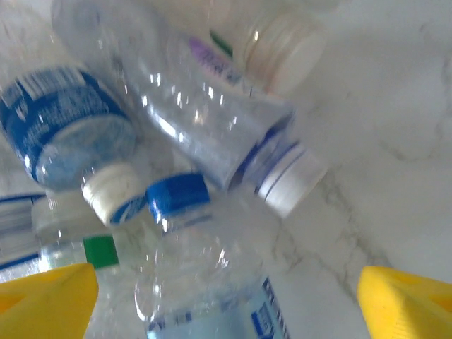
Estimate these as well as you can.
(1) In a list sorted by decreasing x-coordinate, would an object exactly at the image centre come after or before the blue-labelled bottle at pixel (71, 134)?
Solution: before
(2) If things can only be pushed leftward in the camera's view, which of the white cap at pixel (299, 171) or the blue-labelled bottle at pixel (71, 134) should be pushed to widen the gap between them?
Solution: the blue-labelled bottle
